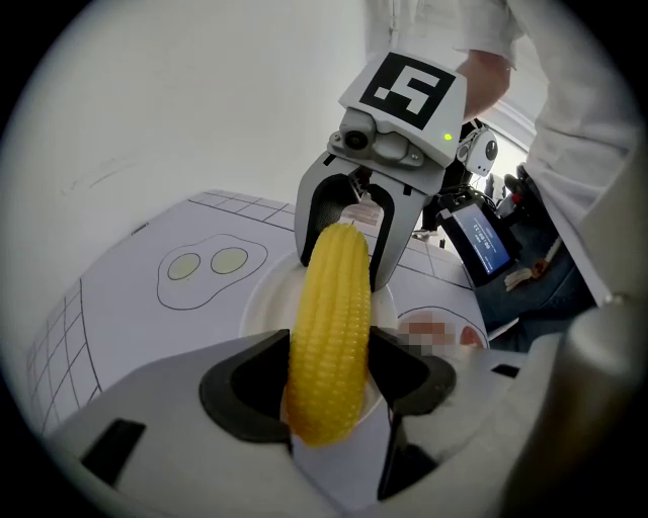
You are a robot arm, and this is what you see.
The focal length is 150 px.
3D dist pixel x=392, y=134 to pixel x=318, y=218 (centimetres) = 9.6
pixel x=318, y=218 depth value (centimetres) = 14.4
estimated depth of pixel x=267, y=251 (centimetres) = 18.8
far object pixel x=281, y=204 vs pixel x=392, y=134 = pixel x=281, y=204
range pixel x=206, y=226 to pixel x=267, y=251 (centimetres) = 13.6
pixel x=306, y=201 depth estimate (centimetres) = 13.8
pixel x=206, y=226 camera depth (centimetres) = 21.4
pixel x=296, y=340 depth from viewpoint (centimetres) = 8.0
